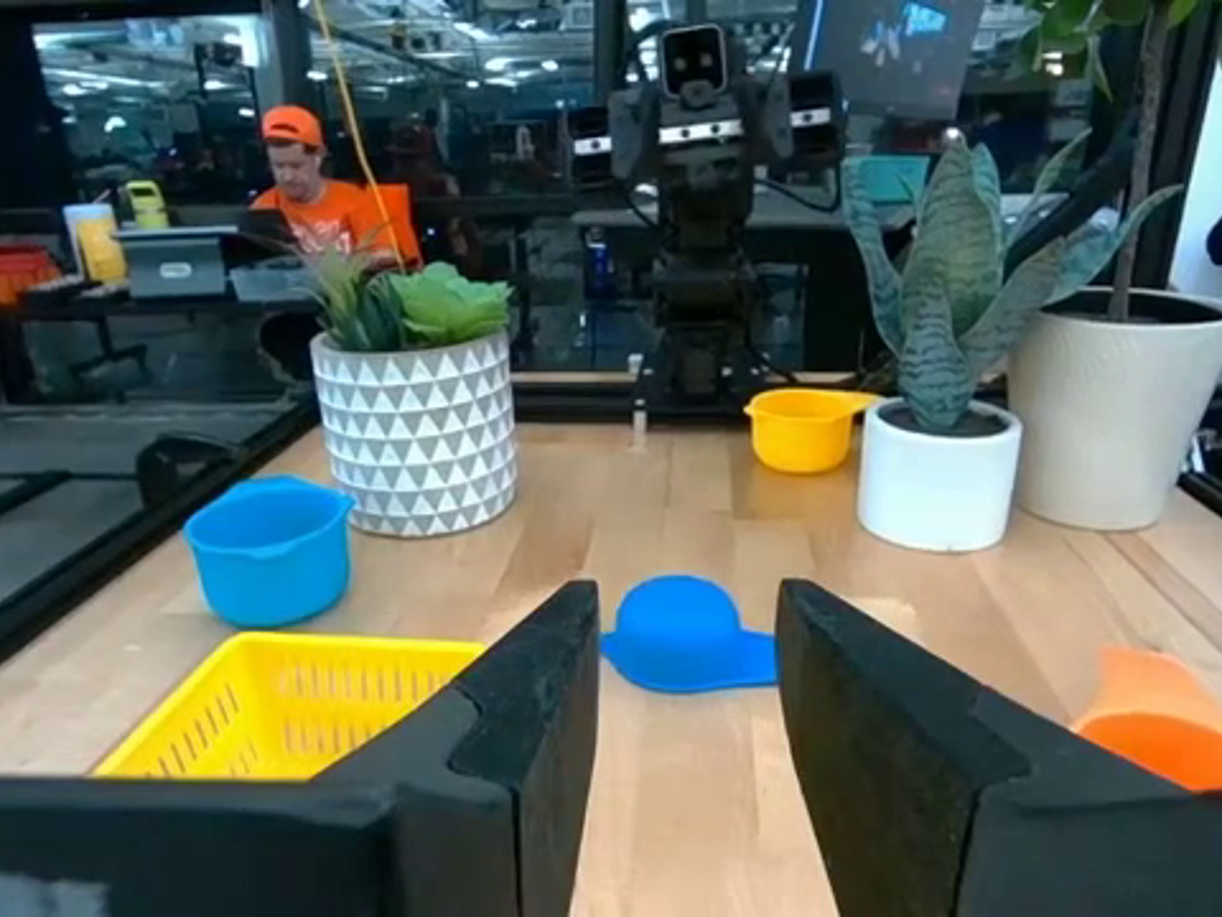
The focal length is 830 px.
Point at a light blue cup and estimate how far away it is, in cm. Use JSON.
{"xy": [281, 582], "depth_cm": 43.5}
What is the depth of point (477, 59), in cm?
313.3
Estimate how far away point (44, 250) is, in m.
2.08
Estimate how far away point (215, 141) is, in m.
3.28
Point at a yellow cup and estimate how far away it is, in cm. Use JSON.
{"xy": [800, 416], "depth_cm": 68.7}
